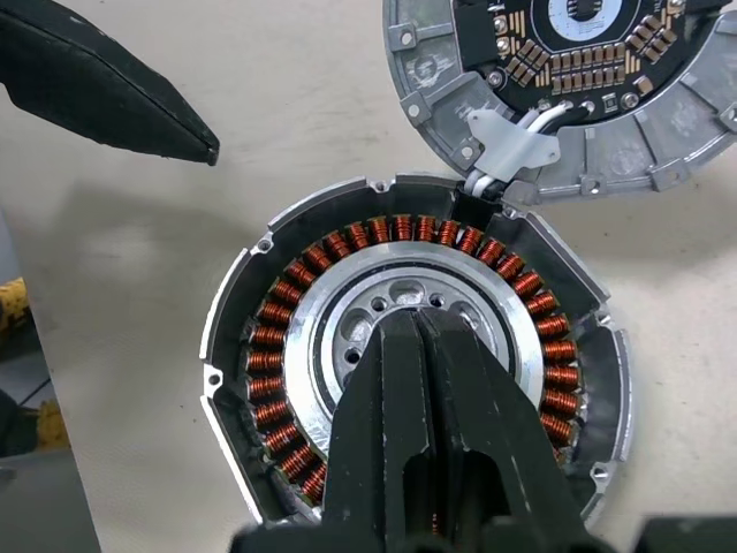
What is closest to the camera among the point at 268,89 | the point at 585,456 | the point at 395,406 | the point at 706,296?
the point at 395,406

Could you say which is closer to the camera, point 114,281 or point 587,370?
point 587,370

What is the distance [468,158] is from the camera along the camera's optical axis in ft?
0.38

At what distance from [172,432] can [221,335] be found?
41mm

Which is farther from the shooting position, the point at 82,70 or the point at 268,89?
the point at 268,89

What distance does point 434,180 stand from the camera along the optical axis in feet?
0.39

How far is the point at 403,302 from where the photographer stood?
113mm

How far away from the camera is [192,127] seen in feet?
0.38

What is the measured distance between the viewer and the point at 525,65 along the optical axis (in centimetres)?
11.0

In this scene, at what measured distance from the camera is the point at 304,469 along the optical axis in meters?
0.10

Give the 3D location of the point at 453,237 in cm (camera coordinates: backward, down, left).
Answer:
(-11.7, -1.1, -2.2)

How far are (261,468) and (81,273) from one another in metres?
0.09

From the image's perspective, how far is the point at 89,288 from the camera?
14.3 cm

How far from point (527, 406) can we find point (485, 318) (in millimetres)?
43

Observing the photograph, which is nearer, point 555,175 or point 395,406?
point 395,406

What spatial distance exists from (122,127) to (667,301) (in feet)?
0.54

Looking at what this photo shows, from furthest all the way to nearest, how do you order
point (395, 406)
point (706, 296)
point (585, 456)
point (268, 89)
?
point (268, 89)
point (706, 296)
point (585, 456)
point (395, 406)

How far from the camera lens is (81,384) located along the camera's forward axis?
0.428 ft

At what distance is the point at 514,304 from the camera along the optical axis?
0.359ft

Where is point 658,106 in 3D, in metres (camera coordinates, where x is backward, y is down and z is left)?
(-0.105, -0.040, -0.068)

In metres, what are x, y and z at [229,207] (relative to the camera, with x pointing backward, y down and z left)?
(-0.156, -0.025, 0.047)

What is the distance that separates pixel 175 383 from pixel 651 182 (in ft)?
0.45

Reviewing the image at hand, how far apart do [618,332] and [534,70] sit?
6.6cm
